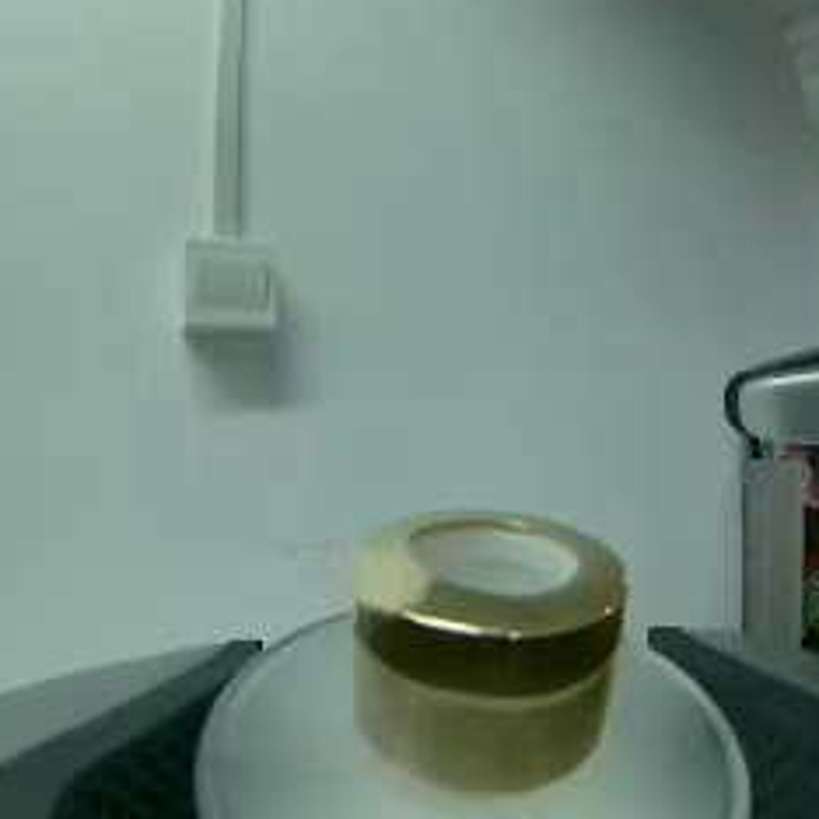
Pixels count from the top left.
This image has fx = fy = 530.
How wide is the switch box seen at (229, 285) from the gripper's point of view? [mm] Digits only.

80

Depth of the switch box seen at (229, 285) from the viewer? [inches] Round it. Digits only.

17

